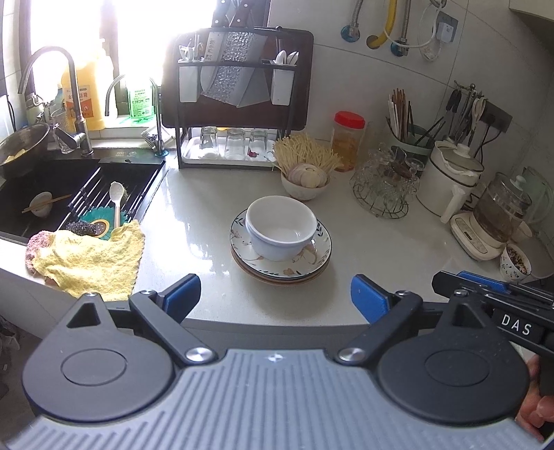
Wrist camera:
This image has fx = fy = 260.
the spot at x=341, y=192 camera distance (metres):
0.692
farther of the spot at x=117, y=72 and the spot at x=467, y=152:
spot at x=117, y=72
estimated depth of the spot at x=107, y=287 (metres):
0.377
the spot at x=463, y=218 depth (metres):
0.632
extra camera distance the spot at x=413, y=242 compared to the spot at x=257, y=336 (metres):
0.193
